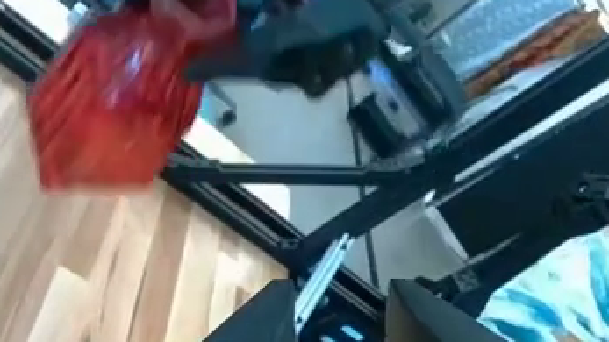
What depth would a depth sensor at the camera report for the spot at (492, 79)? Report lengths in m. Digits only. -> 5.33
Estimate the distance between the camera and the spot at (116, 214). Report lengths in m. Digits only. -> 0.64
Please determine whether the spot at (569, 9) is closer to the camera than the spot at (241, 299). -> No.
